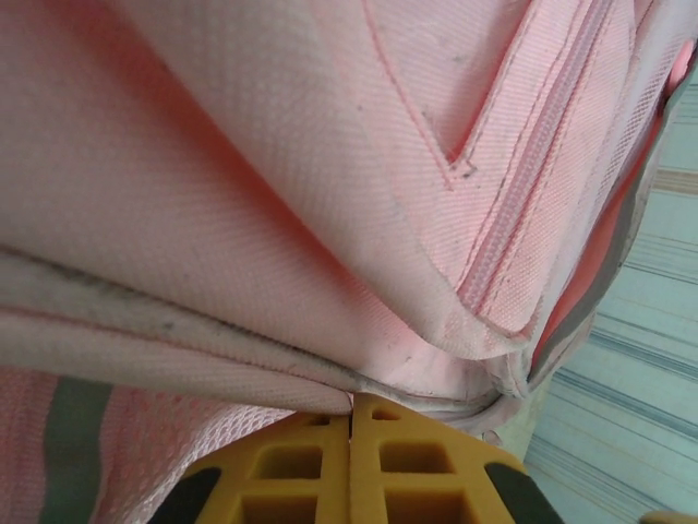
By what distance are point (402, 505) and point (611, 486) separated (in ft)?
2.291

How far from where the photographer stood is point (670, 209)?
547mm

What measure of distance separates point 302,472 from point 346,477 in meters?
0.013

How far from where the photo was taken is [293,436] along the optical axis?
0.072m

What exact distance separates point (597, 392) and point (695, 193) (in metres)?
0.291

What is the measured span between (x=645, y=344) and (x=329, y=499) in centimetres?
65.1

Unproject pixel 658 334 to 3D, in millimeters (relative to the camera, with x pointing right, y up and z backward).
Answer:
(410, -95, -555)

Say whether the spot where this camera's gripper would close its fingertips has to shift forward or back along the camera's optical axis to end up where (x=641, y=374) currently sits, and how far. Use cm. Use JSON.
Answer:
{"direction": "forward", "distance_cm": 47.3}

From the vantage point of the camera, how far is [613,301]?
0.589 m

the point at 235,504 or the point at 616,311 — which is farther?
the point at 616,311

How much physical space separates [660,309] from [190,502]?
659 millimetres

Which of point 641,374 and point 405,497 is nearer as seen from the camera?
point 405,497

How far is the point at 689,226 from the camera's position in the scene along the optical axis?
53.4 cm

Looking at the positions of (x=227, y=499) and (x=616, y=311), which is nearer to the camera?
(x=227, y=499)

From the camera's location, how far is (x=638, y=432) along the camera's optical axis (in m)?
0.567

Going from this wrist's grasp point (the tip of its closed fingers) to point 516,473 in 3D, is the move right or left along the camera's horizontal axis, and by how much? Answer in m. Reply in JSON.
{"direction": "right", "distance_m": 0.023}

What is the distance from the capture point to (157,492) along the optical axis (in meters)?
0.072

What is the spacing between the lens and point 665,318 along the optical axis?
0.550m

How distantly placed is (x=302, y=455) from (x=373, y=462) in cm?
1.3

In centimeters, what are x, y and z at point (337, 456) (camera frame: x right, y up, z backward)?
(-0.1, -3.0, -6.7)

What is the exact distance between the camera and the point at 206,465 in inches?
2.53

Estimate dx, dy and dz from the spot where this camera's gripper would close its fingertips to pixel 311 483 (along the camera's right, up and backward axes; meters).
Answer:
(-0.007, 0.003, 0.033)

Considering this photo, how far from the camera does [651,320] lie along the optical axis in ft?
1.835

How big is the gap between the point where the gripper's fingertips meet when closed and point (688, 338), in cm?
61.9

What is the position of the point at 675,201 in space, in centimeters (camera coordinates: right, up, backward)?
(42.5, 7.8, -54.4)
